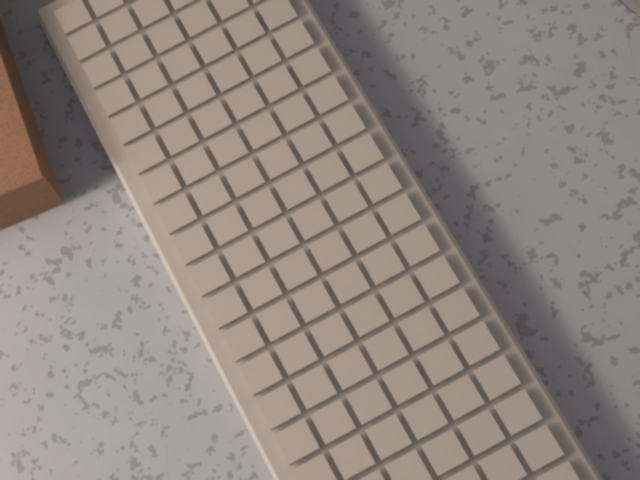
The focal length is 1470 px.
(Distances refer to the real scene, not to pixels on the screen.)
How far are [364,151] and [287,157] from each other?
0.04 metres

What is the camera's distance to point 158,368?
718mm

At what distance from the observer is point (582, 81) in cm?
74.3

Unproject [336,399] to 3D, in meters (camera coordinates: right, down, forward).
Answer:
(0.008, 0.074, 0.684)

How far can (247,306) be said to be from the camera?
0.71 metres

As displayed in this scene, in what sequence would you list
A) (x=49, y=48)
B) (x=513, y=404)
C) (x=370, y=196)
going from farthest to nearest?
(x=49, y=48)
(x=370, y=196)
(x=513, y=404)

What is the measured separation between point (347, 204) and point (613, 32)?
16.6 centimetres

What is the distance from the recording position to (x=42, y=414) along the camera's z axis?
71.7cm

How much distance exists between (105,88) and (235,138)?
7.7cm

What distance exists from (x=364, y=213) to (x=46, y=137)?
0.593ft

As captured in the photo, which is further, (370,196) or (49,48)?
(49,48)

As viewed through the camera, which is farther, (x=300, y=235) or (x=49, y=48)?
(x=49, y=48)

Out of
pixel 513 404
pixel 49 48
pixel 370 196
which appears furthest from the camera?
pixel 49 48

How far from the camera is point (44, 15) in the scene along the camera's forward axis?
0.79 m

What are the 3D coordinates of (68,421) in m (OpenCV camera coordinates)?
(-0.122, 0.088, 0.714)

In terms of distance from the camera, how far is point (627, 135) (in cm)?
72.8

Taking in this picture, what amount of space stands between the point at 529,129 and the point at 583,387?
0.14 metres

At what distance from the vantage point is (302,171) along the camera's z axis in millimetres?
728

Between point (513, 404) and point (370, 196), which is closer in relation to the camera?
point (513, 404)

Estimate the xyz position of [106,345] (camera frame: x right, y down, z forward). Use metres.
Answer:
(-0.106, 0.052, 0.726)

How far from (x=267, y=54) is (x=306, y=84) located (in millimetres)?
28

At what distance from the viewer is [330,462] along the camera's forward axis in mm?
673

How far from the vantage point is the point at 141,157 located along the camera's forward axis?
0.74 metres
